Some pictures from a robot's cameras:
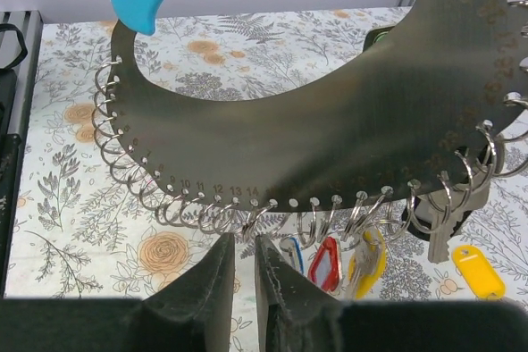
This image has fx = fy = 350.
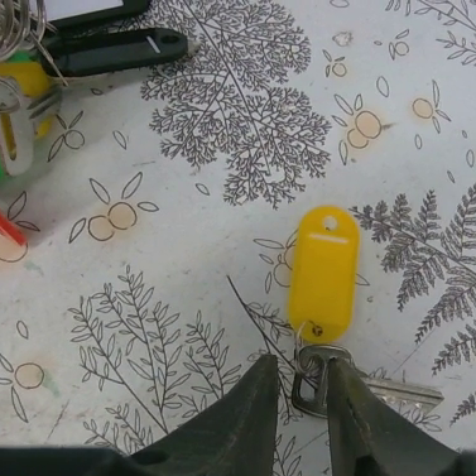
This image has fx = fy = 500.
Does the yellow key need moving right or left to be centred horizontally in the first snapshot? Left
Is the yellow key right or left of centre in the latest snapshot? Right
